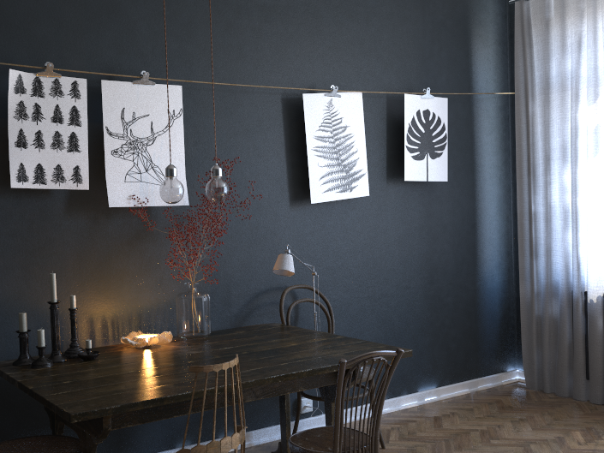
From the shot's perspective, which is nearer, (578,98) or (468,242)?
(578,98)

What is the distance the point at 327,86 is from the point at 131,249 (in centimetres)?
165

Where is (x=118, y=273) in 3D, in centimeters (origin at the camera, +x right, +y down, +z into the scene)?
(-97, 25, 395)

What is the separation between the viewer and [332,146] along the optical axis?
4678 millimetres

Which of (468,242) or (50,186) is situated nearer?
(50,186)

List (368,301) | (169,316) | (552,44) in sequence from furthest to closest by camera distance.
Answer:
(552,44)
(368,301)
(169,316)

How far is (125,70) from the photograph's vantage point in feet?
13.0

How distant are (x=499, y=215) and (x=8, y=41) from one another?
368 cm

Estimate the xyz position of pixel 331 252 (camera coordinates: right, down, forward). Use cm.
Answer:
(19, 16, 480)

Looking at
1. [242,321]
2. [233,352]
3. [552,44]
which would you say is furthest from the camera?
[552,44]

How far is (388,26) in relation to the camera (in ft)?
16.6

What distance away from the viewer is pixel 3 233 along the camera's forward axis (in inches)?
142

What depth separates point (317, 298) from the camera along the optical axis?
15.5 feet

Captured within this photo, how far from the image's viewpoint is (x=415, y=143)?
507 centimetres

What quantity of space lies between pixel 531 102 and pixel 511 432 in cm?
231

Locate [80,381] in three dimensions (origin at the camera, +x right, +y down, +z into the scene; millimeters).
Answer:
(-892, 626, 3020)

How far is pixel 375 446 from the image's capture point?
10.4ft

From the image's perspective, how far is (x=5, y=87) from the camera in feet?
11.8

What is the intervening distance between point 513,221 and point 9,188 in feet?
12.2

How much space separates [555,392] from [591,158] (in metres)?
1.65

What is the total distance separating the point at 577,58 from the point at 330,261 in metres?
2.13

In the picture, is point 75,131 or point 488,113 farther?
point 488,113

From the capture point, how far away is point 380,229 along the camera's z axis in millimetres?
5039
